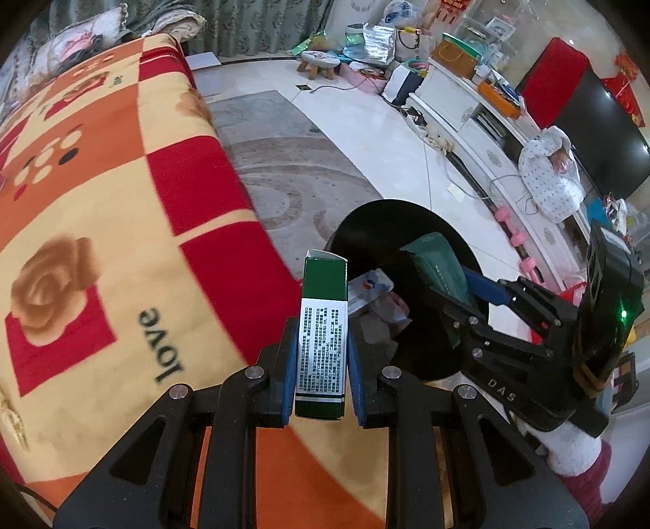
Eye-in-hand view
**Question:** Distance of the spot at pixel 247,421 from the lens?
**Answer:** 5.7 centimetres

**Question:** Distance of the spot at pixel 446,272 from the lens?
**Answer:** 17.6 centimetres

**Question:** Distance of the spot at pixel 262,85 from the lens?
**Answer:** 118.2 centimetres

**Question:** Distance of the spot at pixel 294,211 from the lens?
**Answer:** 81.9 centimetres

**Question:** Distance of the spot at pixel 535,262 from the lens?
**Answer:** 101.5 centimetres

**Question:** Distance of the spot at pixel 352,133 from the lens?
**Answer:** 112.7 centimetres

